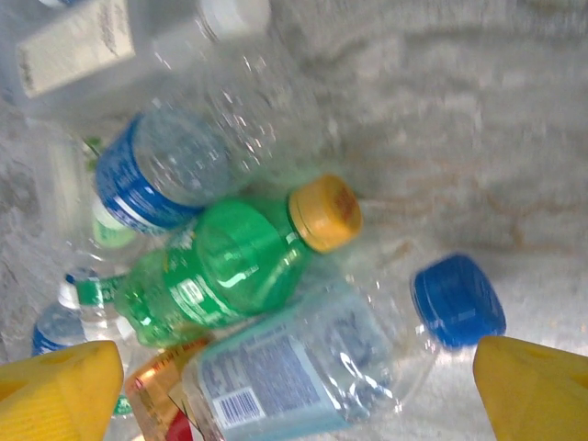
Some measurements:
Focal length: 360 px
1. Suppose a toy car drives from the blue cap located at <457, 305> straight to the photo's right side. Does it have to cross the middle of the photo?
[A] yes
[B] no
[B]
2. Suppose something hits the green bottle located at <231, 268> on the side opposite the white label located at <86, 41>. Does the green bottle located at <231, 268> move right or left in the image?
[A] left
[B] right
[A]
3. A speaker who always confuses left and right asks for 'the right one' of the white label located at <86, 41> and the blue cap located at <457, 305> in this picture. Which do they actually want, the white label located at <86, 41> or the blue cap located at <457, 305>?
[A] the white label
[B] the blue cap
[A]
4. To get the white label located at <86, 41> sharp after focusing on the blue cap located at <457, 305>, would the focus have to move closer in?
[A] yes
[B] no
[B]
